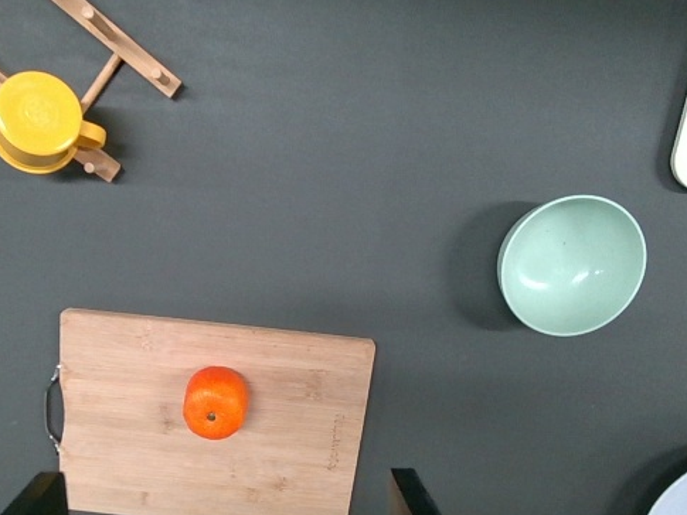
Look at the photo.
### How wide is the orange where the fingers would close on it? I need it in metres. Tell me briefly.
It's about 0.063m across.

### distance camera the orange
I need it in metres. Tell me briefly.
Roughly 0.533m from the viewpoint.

